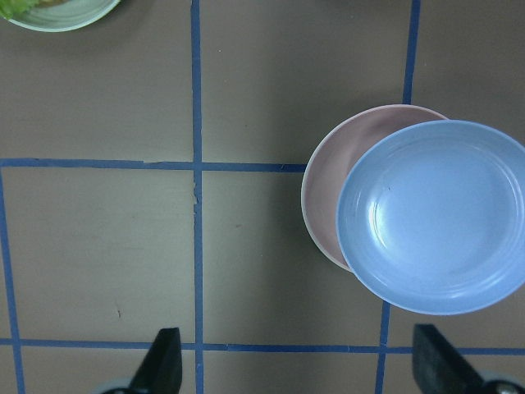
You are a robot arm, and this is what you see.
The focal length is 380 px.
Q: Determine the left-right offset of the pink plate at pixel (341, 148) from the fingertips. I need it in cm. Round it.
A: Right by 7 cm.
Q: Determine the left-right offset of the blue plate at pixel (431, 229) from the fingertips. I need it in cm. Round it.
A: Right by 17 cm.
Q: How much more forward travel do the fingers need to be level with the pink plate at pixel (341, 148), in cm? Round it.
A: Approx. 29 cm.
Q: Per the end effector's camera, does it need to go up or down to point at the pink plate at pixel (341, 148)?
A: Up.
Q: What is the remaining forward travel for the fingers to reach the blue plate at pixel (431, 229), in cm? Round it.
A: Approx. 26 cm.
